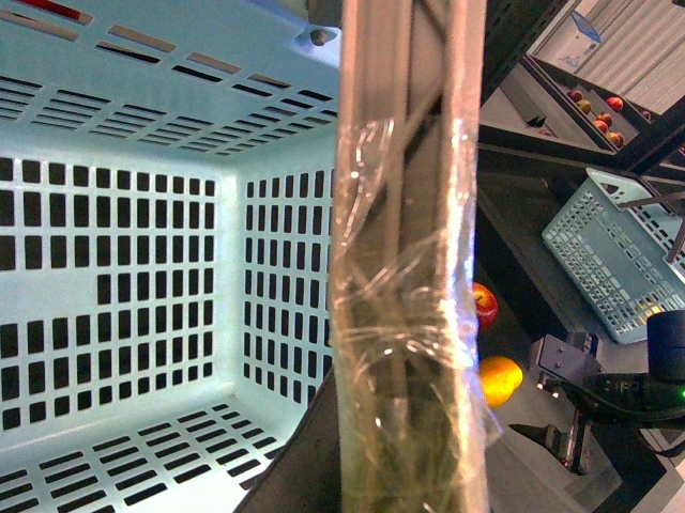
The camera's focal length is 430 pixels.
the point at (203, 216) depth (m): 0.343
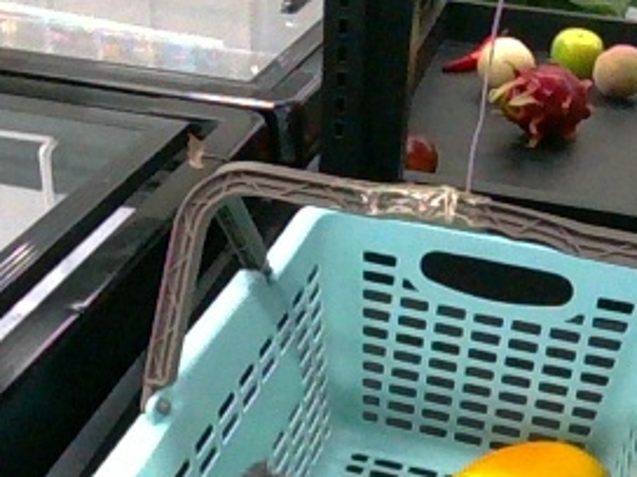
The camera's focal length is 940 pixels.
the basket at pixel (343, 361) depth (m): 0.714
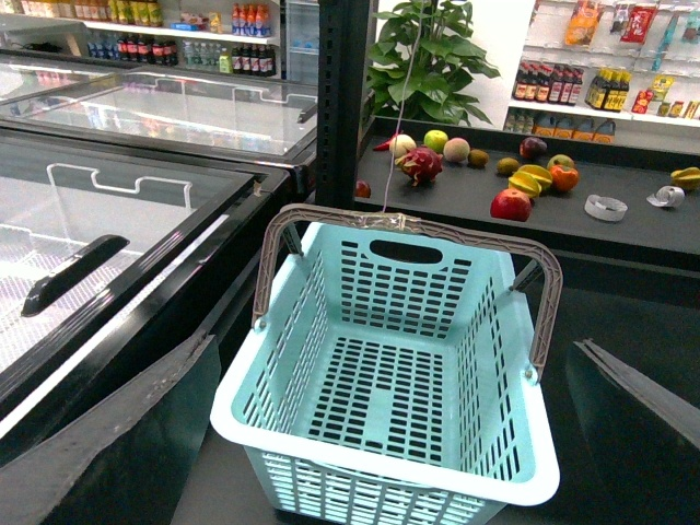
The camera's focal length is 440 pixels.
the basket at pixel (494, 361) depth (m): 0.505
